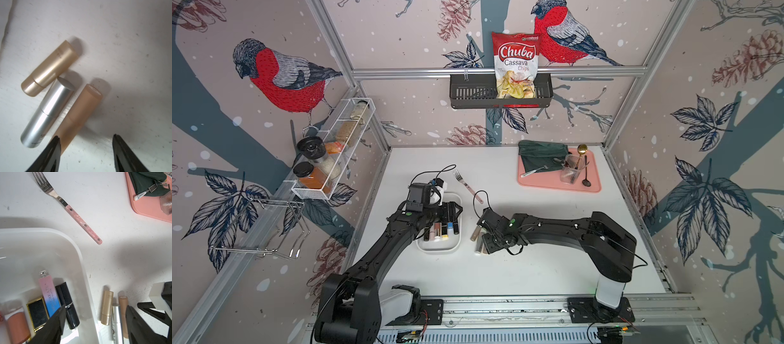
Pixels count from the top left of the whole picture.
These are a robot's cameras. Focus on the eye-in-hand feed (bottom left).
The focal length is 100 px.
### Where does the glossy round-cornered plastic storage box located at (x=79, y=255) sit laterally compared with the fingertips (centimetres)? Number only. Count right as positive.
-2.6

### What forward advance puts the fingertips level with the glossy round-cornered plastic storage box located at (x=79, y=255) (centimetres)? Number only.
7.3

